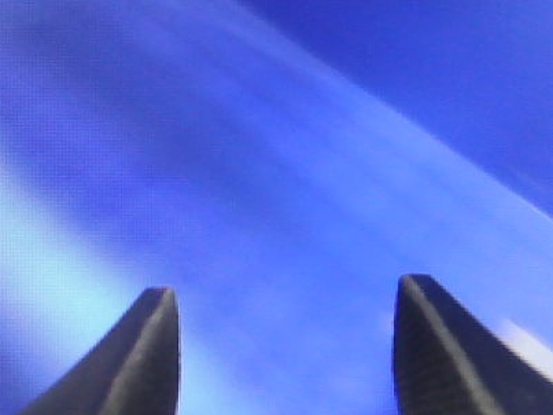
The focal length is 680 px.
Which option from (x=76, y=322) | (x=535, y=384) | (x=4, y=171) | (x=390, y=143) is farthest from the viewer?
(x=390, y=143)

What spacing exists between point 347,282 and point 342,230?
3.5 centimetres

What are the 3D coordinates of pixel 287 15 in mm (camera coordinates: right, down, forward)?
(8, -139, 481)

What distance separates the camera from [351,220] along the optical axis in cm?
40.8

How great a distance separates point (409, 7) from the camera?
408 millimetres

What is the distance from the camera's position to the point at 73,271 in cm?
36.3

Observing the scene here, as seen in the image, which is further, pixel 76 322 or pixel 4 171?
pixel 4 171

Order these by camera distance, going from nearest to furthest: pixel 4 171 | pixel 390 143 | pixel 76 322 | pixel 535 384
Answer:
pixel 535 384
pixel 76 322
pixel 4 171
pixel 390 143

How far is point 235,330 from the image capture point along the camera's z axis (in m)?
0.359

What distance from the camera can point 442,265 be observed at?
39.5 centimetres

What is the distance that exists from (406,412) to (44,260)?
0.938 ft

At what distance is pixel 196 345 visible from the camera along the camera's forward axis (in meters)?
0.346

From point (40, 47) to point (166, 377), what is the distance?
1.270 feet

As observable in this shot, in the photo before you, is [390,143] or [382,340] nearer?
[382,340]

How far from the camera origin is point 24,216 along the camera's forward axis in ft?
1.236

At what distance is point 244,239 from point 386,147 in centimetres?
11.8

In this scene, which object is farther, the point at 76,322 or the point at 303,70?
the point at 303,70

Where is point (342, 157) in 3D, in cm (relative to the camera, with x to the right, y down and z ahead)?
(4.2, -3.2, 43.5)

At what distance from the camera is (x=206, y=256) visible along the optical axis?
1.252ft

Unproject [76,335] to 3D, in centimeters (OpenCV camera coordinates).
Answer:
(-9.8, 6.2, 34.0)

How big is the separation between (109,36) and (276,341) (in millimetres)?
245

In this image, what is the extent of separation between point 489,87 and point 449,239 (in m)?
0.094

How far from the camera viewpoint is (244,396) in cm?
33.9
